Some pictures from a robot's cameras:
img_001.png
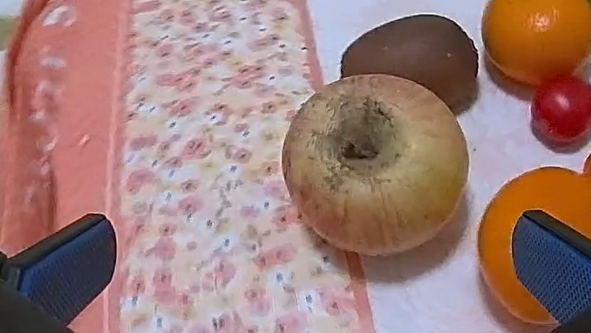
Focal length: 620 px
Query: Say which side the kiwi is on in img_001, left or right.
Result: right
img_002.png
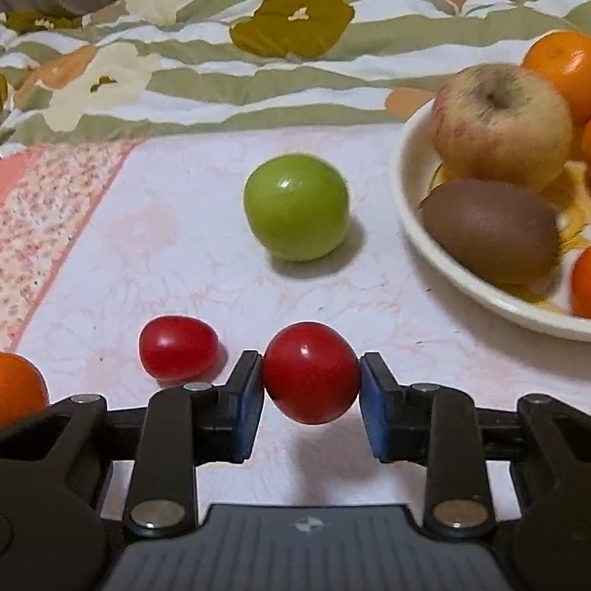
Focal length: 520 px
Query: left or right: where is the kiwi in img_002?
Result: right
